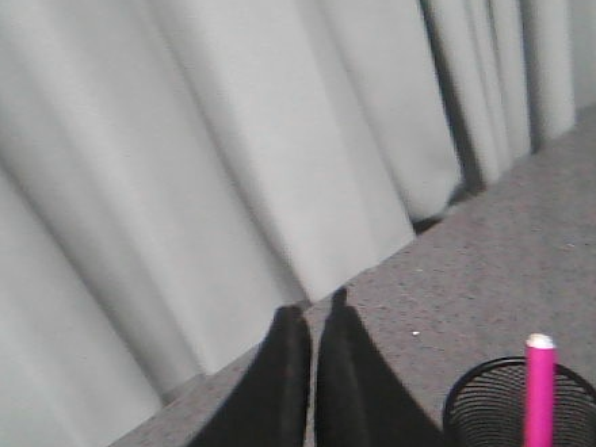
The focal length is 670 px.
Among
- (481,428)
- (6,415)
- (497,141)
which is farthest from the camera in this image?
(497,141)

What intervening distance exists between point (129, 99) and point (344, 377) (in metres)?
0.385

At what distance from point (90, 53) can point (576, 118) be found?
22.34 inches

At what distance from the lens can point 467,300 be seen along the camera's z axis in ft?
1.903

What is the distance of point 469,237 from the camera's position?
64.0 cm

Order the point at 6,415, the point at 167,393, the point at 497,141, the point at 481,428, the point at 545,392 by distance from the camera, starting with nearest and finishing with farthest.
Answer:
the point at 545,392
the point at 481,428
the point at 6,415
the point at 167,393
the point at 497,141

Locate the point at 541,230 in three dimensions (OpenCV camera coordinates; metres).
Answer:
(0.228, 0.007, 0.624)

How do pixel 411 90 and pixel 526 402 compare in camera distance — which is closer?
pixel 526 402

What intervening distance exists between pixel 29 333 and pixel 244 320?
183mm

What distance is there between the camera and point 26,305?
0.447m

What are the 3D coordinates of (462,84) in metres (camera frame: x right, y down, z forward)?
(0.162, -0.136, 0.643)

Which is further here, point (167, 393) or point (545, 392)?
point (167, 393)

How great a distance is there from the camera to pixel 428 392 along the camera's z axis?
0.518 meters

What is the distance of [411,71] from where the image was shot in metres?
0.613

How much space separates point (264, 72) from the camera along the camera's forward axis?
0.490 m

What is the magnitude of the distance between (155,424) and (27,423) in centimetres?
9.5

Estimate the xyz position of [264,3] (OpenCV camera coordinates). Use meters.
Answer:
(-0.023, -0.154, 0.458)

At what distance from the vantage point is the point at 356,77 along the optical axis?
0.592 metres

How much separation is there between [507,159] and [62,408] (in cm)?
49.6

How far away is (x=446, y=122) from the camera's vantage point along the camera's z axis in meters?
0.665

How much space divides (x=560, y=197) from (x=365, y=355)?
61.5 centimetres

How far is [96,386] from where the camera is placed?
517 millimetres

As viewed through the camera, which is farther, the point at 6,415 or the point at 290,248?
the point at 290,248
